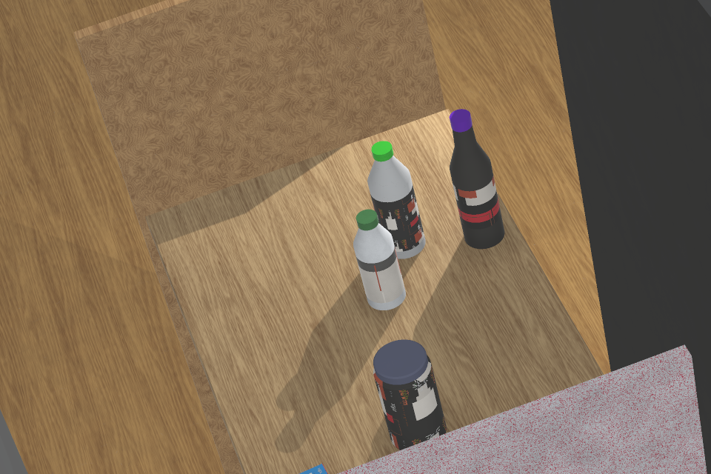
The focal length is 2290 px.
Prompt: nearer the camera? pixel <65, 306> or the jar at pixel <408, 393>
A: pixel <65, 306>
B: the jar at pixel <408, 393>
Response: B

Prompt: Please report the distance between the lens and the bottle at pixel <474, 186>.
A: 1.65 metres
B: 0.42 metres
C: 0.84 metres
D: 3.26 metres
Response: D

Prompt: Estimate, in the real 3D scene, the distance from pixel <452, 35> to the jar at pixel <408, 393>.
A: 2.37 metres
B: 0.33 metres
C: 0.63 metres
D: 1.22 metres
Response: A

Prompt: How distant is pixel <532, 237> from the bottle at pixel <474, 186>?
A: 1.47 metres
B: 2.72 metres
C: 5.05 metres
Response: A

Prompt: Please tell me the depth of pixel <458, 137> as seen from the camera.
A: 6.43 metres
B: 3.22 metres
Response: B

